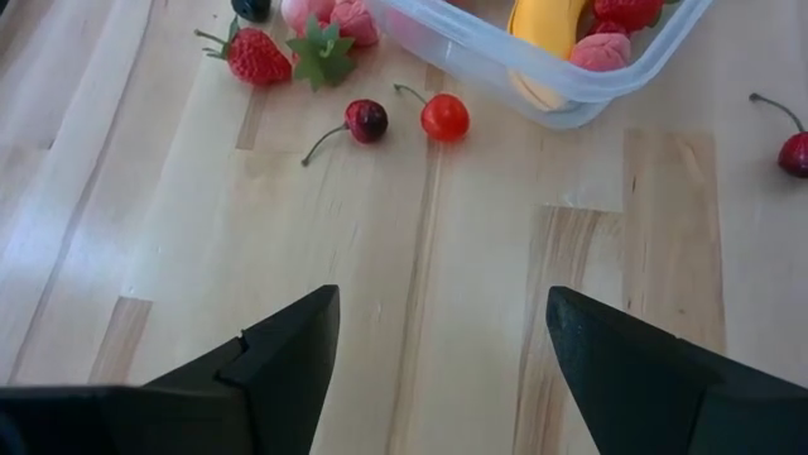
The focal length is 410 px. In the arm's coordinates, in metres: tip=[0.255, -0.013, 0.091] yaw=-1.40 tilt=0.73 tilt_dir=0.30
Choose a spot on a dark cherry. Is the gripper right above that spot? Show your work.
Dark cherry: at (368, 120)
Where the gripper would land: (451, 340)
Gap right in the picture ≈ -0.040 m
Gap up in the picture ≈ 0.111 m
Picture right, in the arm's axes = (cos(yaw), sin(yaw)) = (cos(-1.40), sin(-1.40)) = (0.170, -0.985)
Picture up, in the arm's axes = (-sin(yaw), cos(yaw)) = (0.985, 0.170)
Move = gap right × picture right + gap up × picture up = -0.040 × (0.170, -0.985) + 0.111 × (0.985, 0.170) = (0.103, 0.058) m
New position = tip + move = (0.255, -0.013) + (0.103, 0.058) = (0.358, 0.045) m
Distance to move = √(0.103² + 0.058²) = 0.118 m
Lined up (within 0.02 m)? 0.118 ≥ 0.02, so no
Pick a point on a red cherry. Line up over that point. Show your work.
Red cherry: at (445, 116)
Where the gripper would land: (451, 340)
Gap right in the picture ≈ 0.002 m
Gap up in the picture ≈ 0.109 m
Picture right, in the arm's axes = (cos(yaw), sin(yaw)) = (cos(-1.40), sin(-1.40)) = (0.170, -0.985)
Picture up, in the arm's axes = (-sin(yaw), cos(yaw)) = (0.985, 0.170)
Move = gap right × picture right + gap up × picture up = 0.002 × (0.170, -0.985) + 0.109 × (0.985, 0.170) = (0.108, 0.017) m
New position = tip + move = (0.255, -0.013) + (0.108, 0.017) = (0.363, 0.004) m
Distance to move = √(0.108² + 0.017²) = 0.109 m
Already lined up (within 0.02 m)? 0.109 ≥ 0.02, so no
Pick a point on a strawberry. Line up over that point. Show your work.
Strawberry: at (254, 57)
Where the gripper would land: (451, 340)
Gap right in the picture ≈ -0.107 m
Gap up in the picture ≈ 0.156 m
Picture right, in the arm's axes = (cos(yaw), sin(yaw)) = (cos(-1.40), sin(-1.40)) = (0.170, -0.985)
Picture up, in the arm's axes = (-sin(yaw), cos(yaw)) = (0.985, 0.170)
Move = gap right × picture right + gap up × picture up = -0.107 × (0.170, -0.985) + 0.156 × (0.985, 0.170) = (0.135, 0.132) m
New position = tip + move = (0.255, -0.013) + (0.135, 0.132) = (0.390, 0.119) m
Distance to move = √(0.135² + 0.132²) = 0.189 m
Already lined up (within 0.02 m)? 0.189 ≥ 0.02, so no
